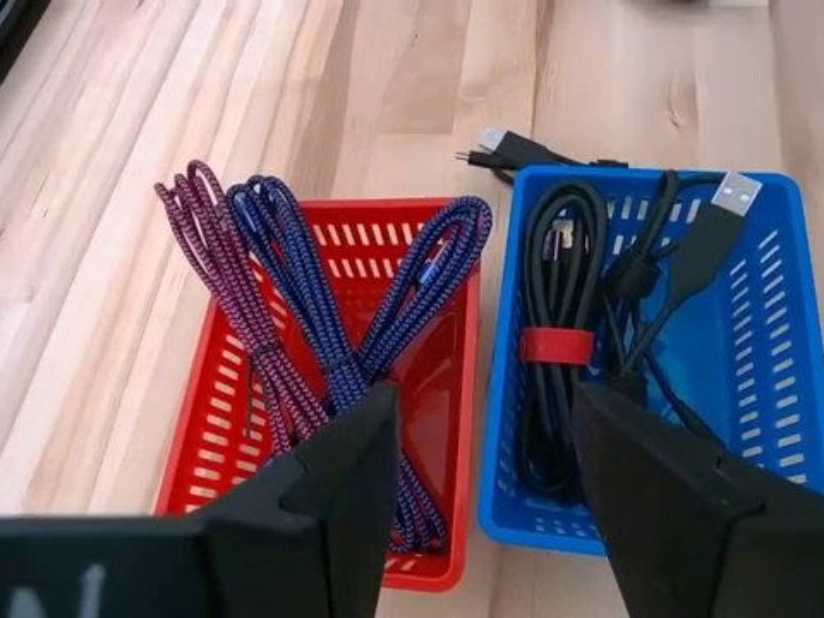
What's the horizontal offset of the red basket @ (364, 230) from the tool tip in this view? (Unit: m) Roughly 0.045 m left for the red basket @ (364, 230).
Lateral offset, tool tip to the blue basket @ (739, 342)? (Unit: m) It comes to 0.121 m right.
How far in front of the end effector tip, along its axis, is the red basket @ (364, 230)? (Unit: m) Close to 0.156 m.
Would moving the gripper 0.3 m in its pointing direction leave it still before the blue basket @ (739, 342)? no
Give me the range from the camera to the red strap. (Unit: m) About 0.215 m from the camera.
Which way is the red strap from the gripper, left or right? Right, no doubt.
